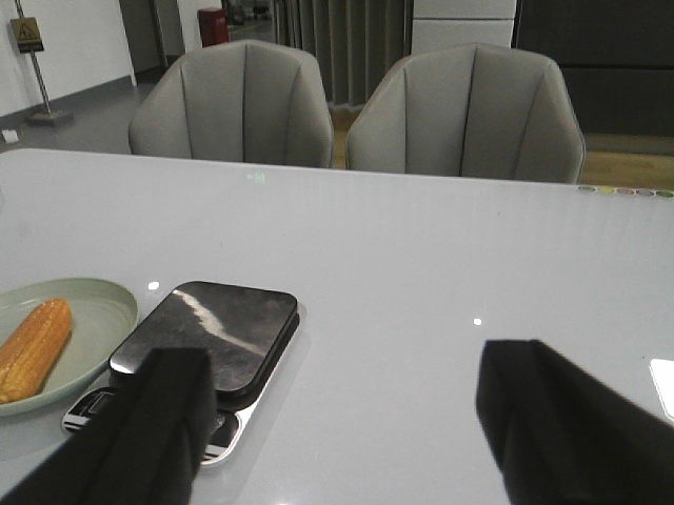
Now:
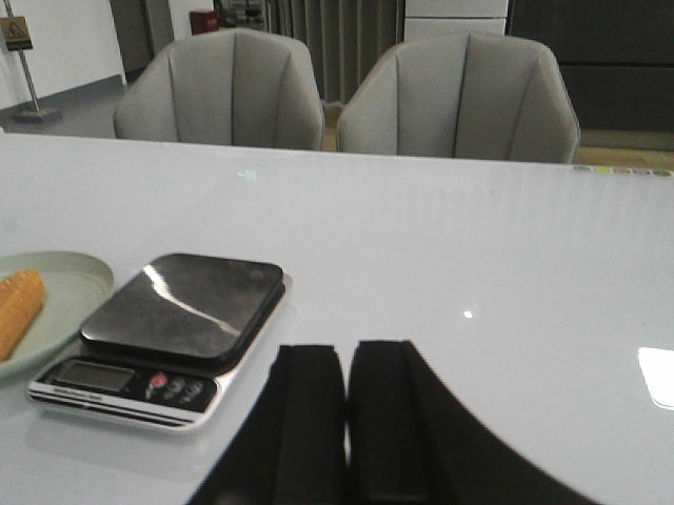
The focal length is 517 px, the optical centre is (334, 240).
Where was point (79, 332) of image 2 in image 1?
[108, 364]
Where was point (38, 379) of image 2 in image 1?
[71, 411]
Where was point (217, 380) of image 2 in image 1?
[238, 414]
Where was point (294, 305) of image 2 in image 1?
[308, 335]
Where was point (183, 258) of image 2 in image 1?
[202, 286]
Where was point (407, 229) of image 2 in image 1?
[415, 253]
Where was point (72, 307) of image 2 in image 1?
[98, 335]
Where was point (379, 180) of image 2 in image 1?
[388, 199]
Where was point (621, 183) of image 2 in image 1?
[626, 204]
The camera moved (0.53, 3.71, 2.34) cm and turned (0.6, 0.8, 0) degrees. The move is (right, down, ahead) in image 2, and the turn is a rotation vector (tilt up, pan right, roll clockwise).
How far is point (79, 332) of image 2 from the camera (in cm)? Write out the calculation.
Same point in image 1: (108, 364)
Lens distortion: small
With the camera's turn undone = (108, 364) rotated by (-0.6, -0.8, 0) degrees = (99, 371)
Parallax in y = 371 − 332 = 39 px
Pixels from centre = 371 − 240 = 131 px
Depth = (focal length × move down − pixels from centre × move ahead) ÷ parallax = (517 × 3.71 − 131 × 2.34) ÷ 39 = (1918.07 − 306.54) ÷ 39 = 1611.53 ÷ 39 = 41.3 cm
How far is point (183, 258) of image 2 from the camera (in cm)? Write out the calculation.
Same point in image 1: (202, 286)
Lens distortion: small
With the camera's turn undone = (202, 286) rotated by (-0.6, -0.8, 0) degrees = (194, 292)
Parallax in y = 292 − 258 = 34 px
Pixels from centre = 292 − 240 = 52 px
Depth = (focal length × move down − pixels from centre × move ahead) ÷ parallax = (517 × 3.71 − 52 × 2.34) ÷ 34 = (1918.07 − 121.68) ÷ 34 = 1796.39 ÷ 34 = 52.8 cm
